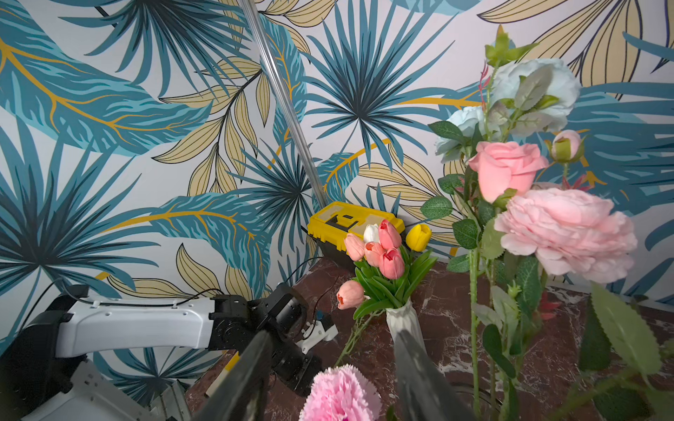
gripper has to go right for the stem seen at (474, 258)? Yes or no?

Yes.

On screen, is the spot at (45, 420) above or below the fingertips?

Below.

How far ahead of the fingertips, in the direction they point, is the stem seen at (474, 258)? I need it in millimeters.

155mm.

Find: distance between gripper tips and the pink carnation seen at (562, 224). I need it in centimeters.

18.2cm.

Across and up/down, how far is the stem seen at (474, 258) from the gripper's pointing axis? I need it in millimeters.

Right: 160mm, down: 80mm.

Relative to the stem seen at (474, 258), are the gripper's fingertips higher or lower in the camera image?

Lower.

